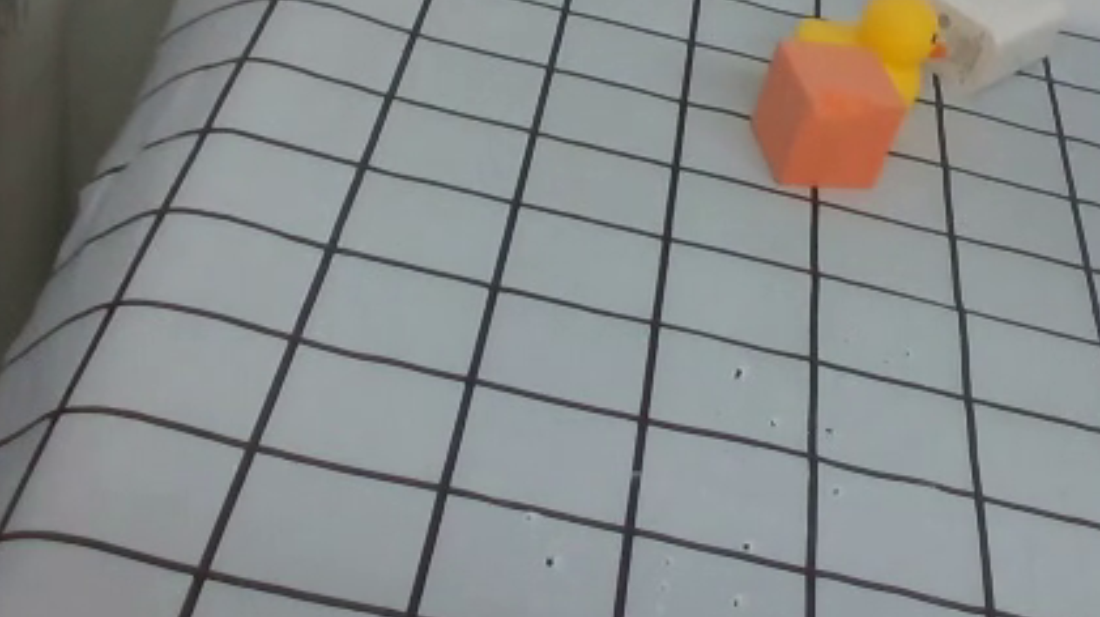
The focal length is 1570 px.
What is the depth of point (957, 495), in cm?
45.3
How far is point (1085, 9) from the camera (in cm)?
71.4
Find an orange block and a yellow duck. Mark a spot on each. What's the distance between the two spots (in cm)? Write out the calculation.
Orange block: at (826, 105), depth ≈ 53.1 cm
Yellow duck: at (897, 27), depth ≈ 58.9 cm
Offset in the image plane ≈ 4.8 cm
Depth offset = 58.9 − 53.1 = 5.8 cm
Total distance = √(offset in the image plane² + depth offset²) = √(4.8² + 5.8²) = 7.5 cm
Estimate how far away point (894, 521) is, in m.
0.439
